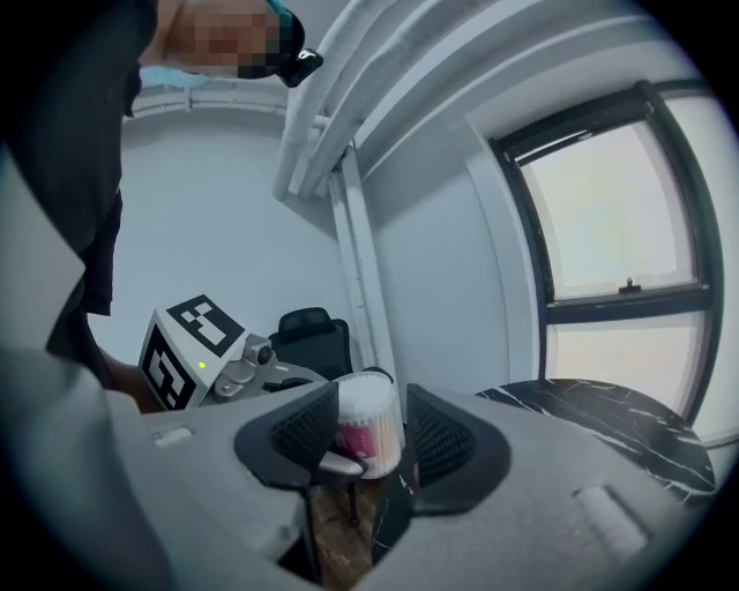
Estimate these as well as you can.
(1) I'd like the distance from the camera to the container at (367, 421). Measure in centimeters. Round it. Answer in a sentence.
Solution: The container at (367, 421) sits 10 cm from the camera.
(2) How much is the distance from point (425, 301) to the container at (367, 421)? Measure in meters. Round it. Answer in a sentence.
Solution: The distance of point (425, 301) from the container at (367, 421) is about 0.81 m.
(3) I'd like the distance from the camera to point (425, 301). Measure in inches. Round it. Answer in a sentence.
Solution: The range from the camera to point (425, 301) is 34 in.
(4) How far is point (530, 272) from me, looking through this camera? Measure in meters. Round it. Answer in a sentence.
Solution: The z-distance from the camera to point (530, 272) is 0.53 m.
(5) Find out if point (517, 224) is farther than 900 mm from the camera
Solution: No.
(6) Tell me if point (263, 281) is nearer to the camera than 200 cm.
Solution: Yes.
